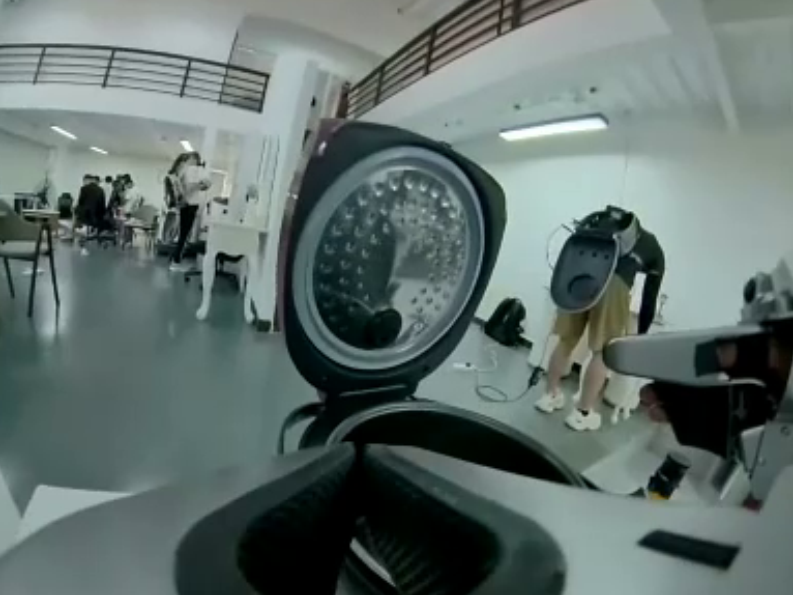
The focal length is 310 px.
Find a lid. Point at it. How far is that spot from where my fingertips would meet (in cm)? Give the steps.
Where the fingertips would meet: pixel (376, 439), depth ≈ 11.0 cm
Lid: pixel (392, 258), depth ≈ 30.6 cm
Forward = object depth − fingertip depth = 30.6 − 11.0 = 19.6 cm
Right of the fingertips ≈ 2.9 cm
Down from the fingertips ≈ -9.1 cm
Distance = √(forward² + right² + down²) = √(19.6² + 2.9² + (-9.1)²) = 21.8 cm
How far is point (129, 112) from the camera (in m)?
4.071
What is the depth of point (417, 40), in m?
3.490
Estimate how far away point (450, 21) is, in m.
2.907
